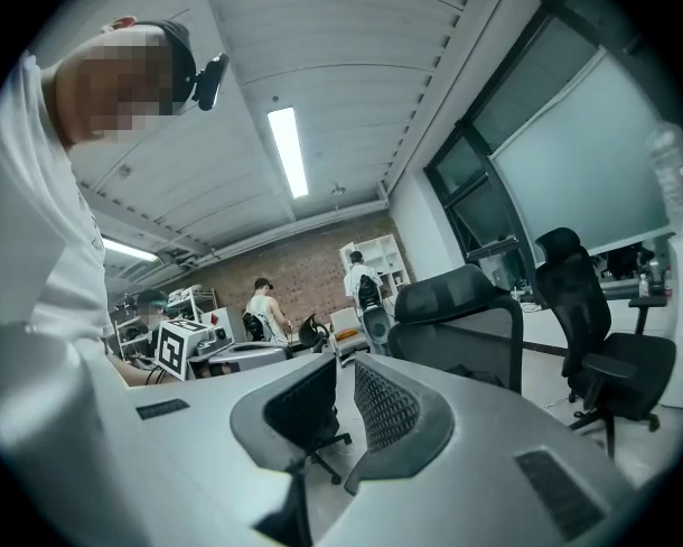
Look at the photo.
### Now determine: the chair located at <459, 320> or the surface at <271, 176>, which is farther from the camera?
The surface at <271, 176>

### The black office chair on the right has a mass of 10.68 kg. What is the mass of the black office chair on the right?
The black office chair on the right has a mass of 10.68 kg.

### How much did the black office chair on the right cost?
The photo doesn't show what the chair cost, so I can't tell.

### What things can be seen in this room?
There are several people, black mesh office chairs, a white shelf, a brick wall, windows, ceiling lights and a cube with a black-and-white marker.

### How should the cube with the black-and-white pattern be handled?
Gently, without covering or scratching its pattern.

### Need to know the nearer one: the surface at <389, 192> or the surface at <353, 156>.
The surface at <353, 156>

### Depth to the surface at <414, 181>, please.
227 centimeters

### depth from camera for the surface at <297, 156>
139 centimeters

